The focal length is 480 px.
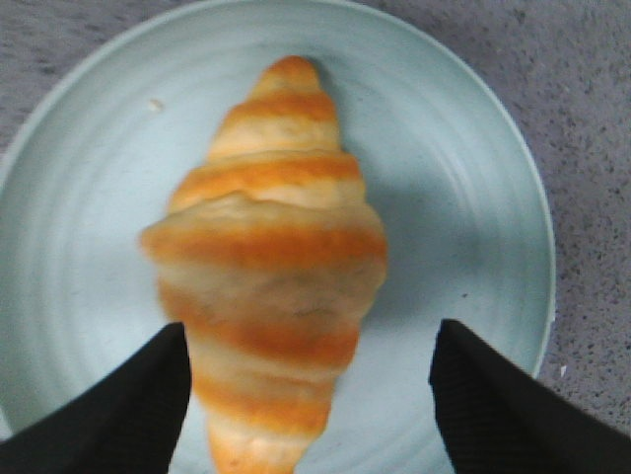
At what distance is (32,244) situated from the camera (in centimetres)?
17.1

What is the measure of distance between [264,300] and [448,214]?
0.321ft

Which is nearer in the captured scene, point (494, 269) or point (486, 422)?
point (486, 422)

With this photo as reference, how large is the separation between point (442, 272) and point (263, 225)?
0.095 metres

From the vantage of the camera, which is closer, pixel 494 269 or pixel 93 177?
pixel 93 177

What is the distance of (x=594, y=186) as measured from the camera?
0.758 ft

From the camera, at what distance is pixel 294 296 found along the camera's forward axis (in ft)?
0.495

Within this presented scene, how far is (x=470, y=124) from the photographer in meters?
0.193

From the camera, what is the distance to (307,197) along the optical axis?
0.159 meters

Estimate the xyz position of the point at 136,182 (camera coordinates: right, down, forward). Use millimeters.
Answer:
(-69, -17, 183)

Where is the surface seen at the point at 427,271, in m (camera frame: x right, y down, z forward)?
(0.047, 0.019, 0.209)

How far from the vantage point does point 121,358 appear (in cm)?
18.4

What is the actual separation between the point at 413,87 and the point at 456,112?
0.065 ft

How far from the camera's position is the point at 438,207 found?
8.20 inches

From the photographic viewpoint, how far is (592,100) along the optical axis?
231mm

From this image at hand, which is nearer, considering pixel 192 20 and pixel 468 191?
pixel 192 20

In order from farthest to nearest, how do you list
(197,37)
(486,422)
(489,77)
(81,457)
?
(489,77) → (197,37) → (486,422) → (81,457)

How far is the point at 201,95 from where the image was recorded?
0.188 metres

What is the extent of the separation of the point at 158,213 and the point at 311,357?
8.2cm

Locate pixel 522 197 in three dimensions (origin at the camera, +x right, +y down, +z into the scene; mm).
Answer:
(81, -11, 194)

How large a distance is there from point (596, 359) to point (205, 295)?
0.191 meters

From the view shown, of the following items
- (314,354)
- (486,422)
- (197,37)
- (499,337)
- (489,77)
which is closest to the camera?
(486,422)
